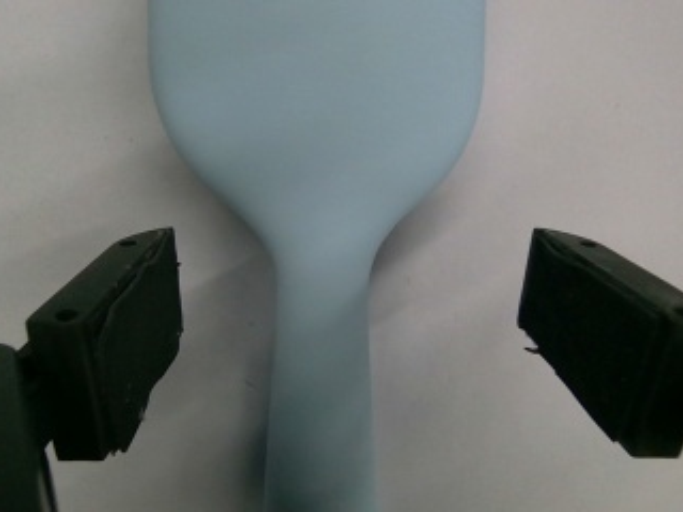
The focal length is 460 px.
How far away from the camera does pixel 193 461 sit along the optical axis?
0.396ft

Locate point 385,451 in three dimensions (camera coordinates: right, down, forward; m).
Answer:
(0.012, 0.055, 0.131)

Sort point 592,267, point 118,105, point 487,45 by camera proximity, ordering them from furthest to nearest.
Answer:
point 487,45 > point 118,105 > point 592,267

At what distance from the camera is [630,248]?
14.9cm

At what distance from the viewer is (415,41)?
0.098m

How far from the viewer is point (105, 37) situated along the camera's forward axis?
0.118 metres

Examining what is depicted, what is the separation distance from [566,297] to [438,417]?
0.063 meters

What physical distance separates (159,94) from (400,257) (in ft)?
0.248

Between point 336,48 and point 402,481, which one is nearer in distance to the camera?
point 336,48

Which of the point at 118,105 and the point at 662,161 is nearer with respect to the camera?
the point at 118,105

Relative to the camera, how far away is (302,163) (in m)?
0.094

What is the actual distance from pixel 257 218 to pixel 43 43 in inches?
3.04

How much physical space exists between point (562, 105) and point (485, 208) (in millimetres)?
41

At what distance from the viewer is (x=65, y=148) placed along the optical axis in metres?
0.116

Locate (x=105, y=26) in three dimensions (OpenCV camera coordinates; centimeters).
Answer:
(-6.2, -6.0, 11.8)

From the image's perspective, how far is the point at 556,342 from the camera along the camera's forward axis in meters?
0.091

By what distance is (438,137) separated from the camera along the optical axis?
101 millimetres

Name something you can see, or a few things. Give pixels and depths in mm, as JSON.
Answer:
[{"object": "hairbrush", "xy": [323, 161], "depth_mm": 95}]
